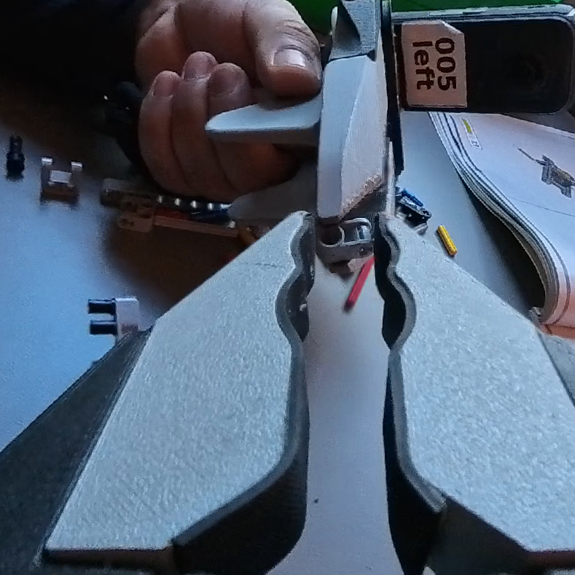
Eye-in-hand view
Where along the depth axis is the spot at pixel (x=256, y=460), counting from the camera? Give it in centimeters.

The spot at pixel (x=256, y=460) sits about 7.5 centimeters away.

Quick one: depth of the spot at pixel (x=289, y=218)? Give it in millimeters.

Estimated at 129 millimeters.

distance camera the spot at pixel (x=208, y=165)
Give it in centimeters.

Estimated at 24.6 centimeters.

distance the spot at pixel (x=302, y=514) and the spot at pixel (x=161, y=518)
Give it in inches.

It's about 0.8 inches.

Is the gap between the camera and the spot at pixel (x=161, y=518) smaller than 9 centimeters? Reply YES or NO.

YES

